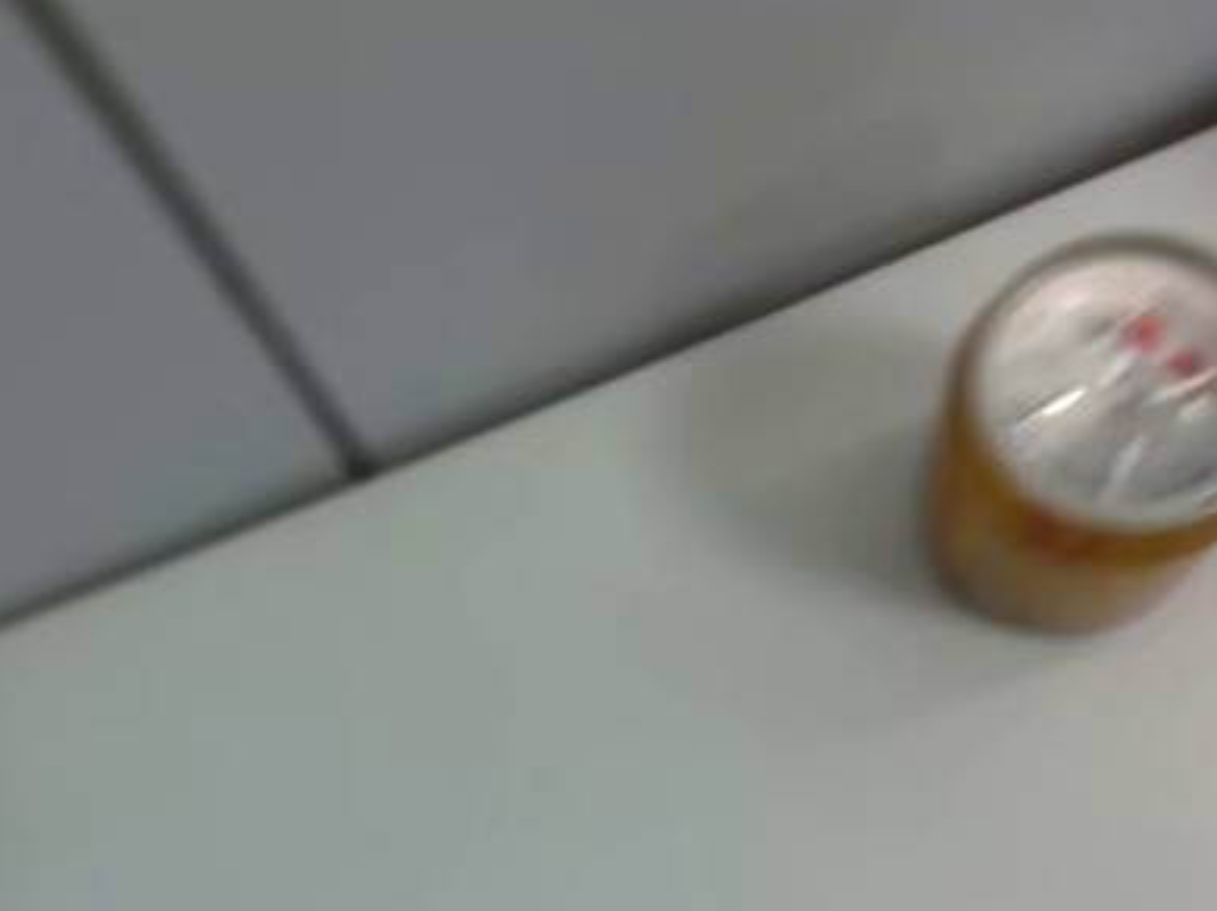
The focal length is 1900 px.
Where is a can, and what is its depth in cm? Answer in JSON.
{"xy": [1124, 380], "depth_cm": 37.0}
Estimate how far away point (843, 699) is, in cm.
43.6
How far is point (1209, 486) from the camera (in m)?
0.361
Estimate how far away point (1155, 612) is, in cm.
42.7
